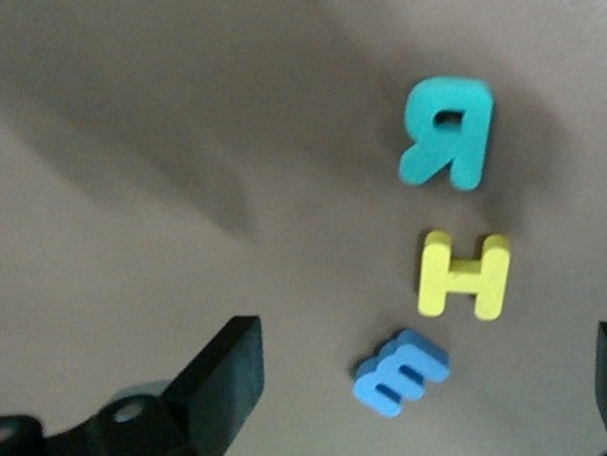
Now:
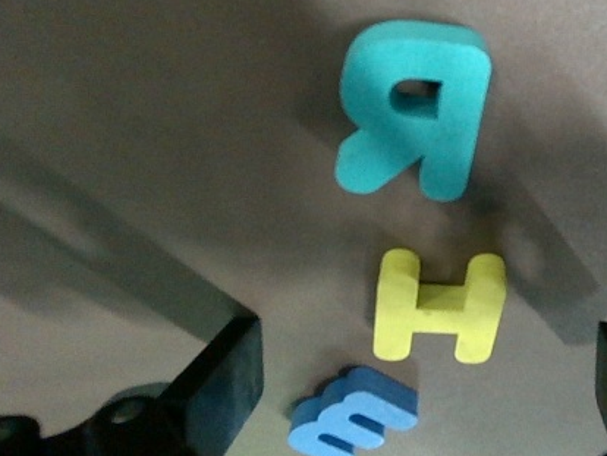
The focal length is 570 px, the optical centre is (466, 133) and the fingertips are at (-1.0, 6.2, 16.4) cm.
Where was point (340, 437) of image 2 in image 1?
[392, 388]
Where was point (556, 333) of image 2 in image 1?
[548, 294]
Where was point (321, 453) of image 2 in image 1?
[377, 404]
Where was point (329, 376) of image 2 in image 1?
[384, 338]
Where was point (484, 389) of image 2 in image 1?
[497, 343]
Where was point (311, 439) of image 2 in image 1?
[370, 389]
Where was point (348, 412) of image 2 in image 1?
[398, 363]
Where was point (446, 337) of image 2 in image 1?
[469, 296]
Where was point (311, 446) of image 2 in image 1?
[370, 396]
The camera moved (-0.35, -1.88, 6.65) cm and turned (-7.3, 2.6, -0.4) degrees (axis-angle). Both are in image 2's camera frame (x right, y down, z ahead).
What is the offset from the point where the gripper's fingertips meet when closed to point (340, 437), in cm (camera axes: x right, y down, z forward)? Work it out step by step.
In image 1: (392, 388)
Lens distortion: small
Without the rotation = (392, 388) rotated by (7.3, -2.6, 0.4) degrees = (368, 306)
Parallax in y = 306 - 437 = -131 px
Pixels from centre = 306 - 133 = 173 px
Depth = (focal length · move down - pixels from centre · move ahead) / parallax = (570 · (-1.88) - 173 · 6.65) / (-131) = (-1071.6 - 1150.45) / (-131) = -2222.05 / (-131) = 17.0 cm
Right of the camera = (x - centre x) · depth / focal length = (340 - 466) · 17.0 / 570 = -3.8 cm
Down from the camera = (y - centre y) · depth / focal length = (437 - 133) · 17.0 / 570 = 9.1 cm
From the fingertips = (right, down, depth) - fingertips = (-3.8, 9.1, 17.0) - (-1.0, 6.2, 16.4) = (-2.8, 2.9, 0.6) cm
Between the fingers? no
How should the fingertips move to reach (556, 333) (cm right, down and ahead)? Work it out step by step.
In image 1: (548, 294)
Lens distortion: small
Without the rotation = (548, 294) rotated by (7.3, -2.6, 0.4) degrees = (519, 218)
Parallax in y = 218 - 333 = -115 px
Pixels from centre = 218 - 133 = 85 px
Depth = (focal length · move down - pixels from centre · move ahead) / parallax = (570 · (-1.88) - 85 · 6.65) / (-115) = (-1071.6 - 565.25) / (-115) = -1636.85 / (-115) = 14.2 cm
Right of the camera = (x - centre x) · depth / focal length = (556 - 466) · 14.2 / 570 = 2.2 cm
Down from the camera = (y - centre y) · depth / focal length = (333 - 133) · 14.2 / 570 = 5.0 cm
From the fingertips = (right, down, depth) - fingertips = (2.2, 5.0, 14.2) - (-1.0, 6.2, 16.4) = (3.2, -1.2, -2.2) cm
Between the fingers? maybe
